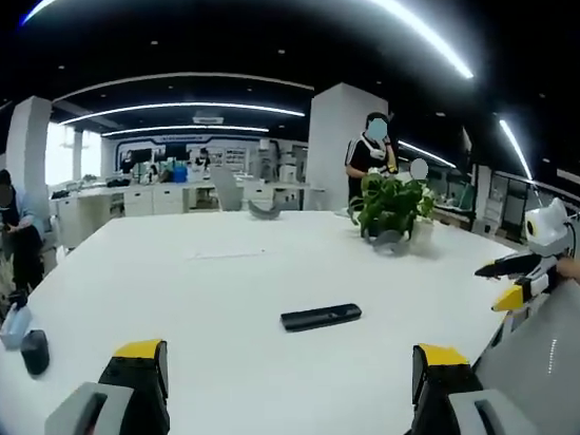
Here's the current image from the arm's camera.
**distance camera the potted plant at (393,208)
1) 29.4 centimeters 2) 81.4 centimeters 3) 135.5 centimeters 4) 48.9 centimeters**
2)

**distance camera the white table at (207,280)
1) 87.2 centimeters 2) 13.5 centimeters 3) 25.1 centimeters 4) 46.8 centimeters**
4)

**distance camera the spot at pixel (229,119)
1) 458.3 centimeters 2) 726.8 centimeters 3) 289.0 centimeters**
1)

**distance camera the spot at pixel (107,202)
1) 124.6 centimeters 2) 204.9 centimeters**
2)

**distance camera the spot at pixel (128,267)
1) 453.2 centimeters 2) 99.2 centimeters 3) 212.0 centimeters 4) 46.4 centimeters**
4)

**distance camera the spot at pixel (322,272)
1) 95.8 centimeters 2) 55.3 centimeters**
2)

